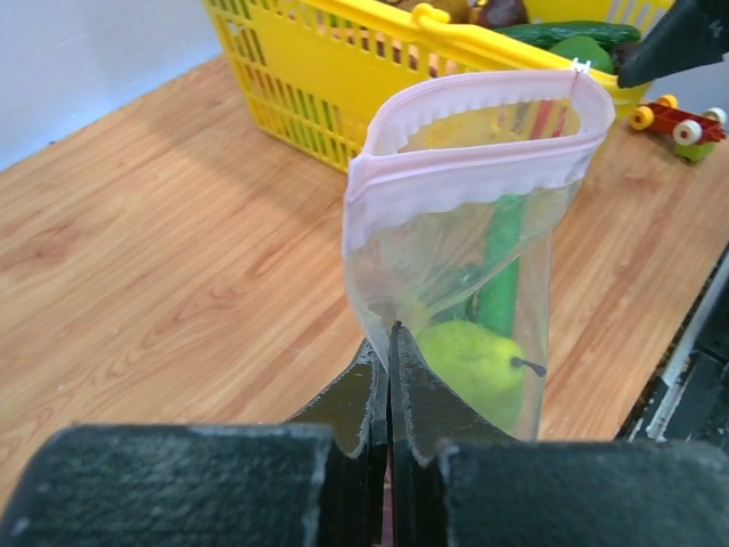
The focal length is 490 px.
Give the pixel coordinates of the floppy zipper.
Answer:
[467,170]

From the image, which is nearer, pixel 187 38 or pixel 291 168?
pixel 291 168

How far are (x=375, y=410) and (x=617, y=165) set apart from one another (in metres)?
0.607

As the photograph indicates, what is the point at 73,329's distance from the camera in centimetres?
48.1

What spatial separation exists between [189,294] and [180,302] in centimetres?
1.1

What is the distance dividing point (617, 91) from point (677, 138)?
0.367 m

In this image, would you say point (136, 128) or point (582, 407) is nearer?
point (582, 407)

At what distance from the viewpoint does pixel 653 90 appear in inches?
27.69

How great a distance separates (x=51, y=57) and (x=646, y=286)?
0.725 meters

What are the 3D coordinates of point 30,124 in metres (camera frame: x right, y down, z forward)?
(-0.411, -0.183, 0.629)

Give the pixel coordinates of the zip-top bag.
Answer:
[440,268]

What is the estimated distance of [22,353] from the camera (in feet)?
1.538

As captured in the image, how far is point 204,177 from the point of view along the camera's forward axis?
0.596 meters

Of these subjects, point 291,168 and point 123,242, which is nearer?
point 123,242

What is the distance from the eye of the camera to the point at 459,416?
8.2 cm

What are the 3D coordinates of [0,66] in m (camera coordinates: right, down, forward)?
(-0.407, -0.232, 0.575)

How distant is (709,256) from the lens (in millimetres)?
503

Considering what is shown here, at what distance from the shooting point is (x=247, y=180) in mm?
590

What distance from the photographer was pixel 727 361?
430 millimetres
